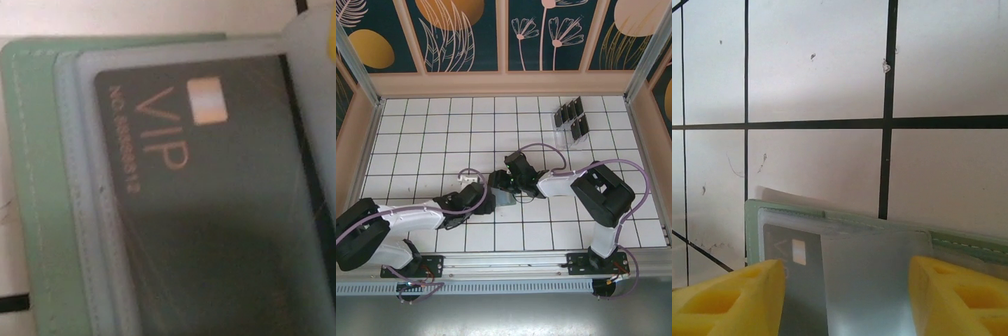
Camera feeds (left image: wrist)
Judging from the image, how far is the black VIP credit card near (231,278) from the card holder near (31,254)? That's roughly 4.5 cm.
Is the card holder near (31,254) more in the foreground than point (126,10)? Yes.
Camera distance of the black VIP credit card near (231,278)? Around 10.7 cm.
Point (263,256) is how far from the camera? Around 11.0 cm.
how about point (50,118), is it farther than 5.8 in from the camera No.
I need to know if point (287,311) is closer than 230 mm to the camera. Yes.
